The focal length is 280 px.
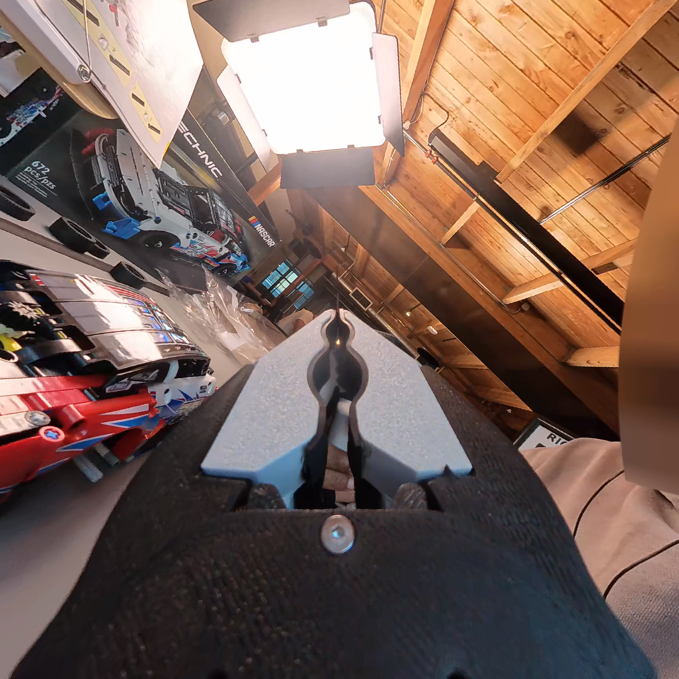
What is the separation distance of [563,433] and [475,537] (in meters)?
0.916

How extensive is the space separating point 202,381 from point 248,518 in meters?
0.212

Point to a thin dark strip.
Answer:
(336, 290)

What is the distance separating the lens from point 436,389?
8.7 cm

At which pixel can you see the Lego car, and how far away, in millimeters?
(92,367), 140 millimeters

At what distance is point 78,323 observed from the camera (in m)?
0.145

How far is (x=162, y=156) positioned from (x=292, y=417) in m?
0.552

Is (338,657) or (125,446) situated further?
(125,446)

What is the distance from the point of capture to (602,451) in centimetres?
30.8

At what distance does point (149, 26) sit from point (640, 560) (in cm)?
69.8

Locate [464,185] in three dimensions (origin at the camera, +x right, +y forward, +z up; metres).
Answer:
(1.252, 2.846, 1.535)

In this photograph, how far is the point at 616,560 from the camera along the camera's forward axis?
21.6 centimetres

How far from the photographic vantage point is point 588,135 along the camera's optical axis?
2.174 m

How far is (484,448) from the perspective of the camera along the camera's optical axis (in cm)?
6.9

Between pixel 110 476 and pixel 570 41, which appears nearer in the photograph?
pixel 110 476

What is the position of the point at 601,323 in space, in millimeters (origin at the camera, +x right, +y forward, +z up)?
(3099, 3376, 195)

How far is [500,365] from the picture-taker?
4.131 meters

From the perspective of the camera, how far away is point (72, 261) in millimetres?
344

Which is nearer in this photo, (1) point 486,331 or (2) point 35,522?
(2) point 35,522
